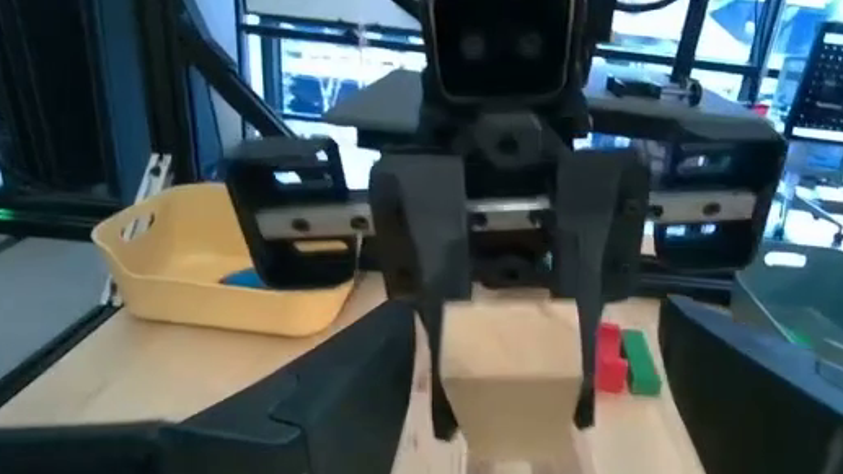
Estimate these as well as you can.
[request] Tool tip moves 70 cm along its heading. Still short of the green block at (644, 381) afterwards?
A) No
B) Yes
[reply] A
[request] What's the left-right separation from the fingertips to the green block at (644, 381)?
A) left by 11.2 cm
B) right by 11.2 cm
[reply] B
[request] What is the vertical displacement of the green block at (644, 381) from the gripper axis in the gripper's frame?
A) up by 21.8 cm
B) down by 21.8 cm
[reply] B
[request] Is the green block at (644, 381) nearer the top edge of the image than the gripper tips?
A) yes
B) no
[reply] B
